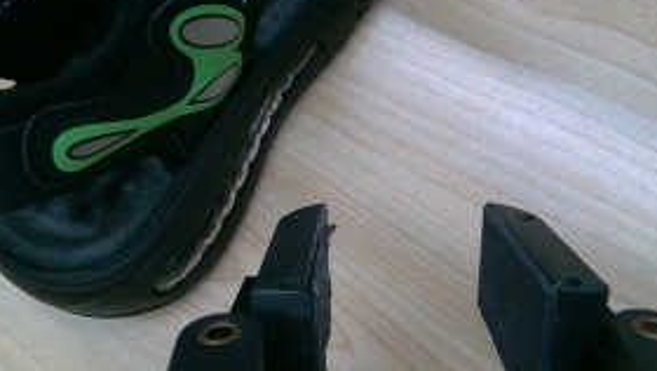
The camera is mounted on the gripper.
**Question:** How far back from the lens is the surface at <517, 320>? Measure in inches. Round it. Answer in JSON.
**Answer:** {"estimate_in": 3}

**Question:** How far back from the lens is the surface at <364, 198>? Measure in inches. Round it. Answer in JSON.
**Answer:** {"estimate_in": 6}

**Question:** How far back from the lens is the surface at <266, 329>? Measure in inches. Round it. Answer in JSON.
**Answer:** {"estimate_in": 3}

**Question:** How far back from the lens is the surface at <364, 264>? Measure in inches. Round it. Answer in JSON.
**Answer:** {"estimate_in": 6}

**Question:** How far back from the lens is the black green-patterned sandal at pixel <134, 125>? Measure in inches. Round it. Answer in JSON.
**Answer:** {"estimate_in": 4}

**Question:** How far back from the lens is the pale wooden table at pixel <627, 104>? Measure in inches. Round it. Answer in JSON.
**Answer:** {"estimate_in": 6}

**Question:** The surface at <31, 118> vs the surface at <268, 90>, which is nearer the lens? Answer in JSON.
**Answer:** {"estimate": "surface at <31, 118>"}

